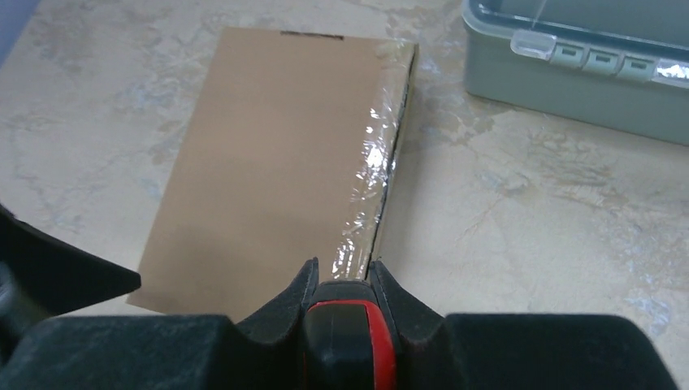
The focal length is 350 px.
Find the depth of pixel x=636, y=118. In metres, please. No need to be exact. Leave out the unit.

0.28

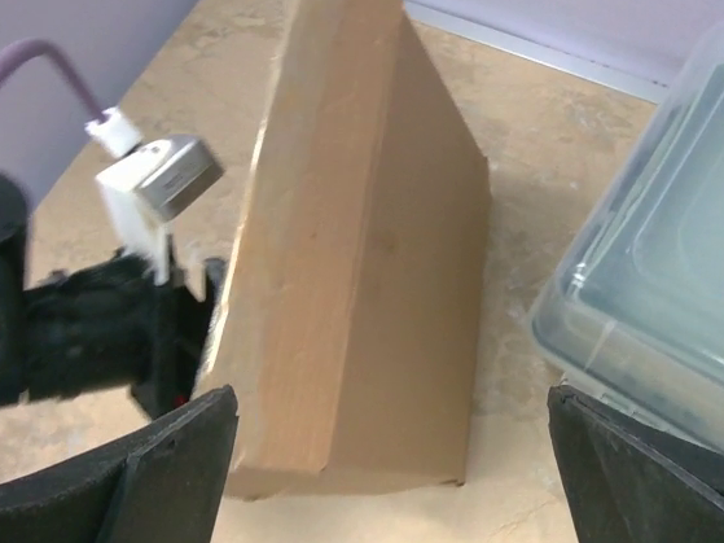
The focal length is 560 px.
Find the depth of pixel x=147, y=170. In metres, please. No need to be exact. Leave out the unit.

0.28

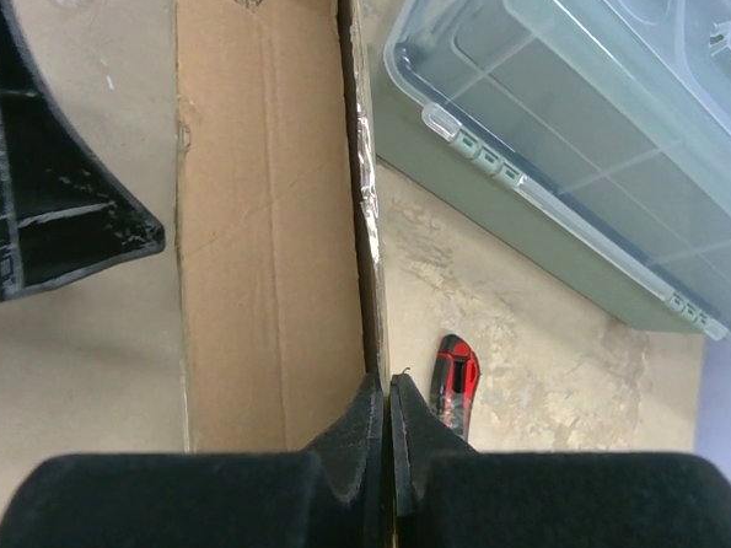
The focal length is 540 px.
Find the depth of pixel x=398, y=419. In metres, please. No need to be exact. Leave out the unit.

0.11

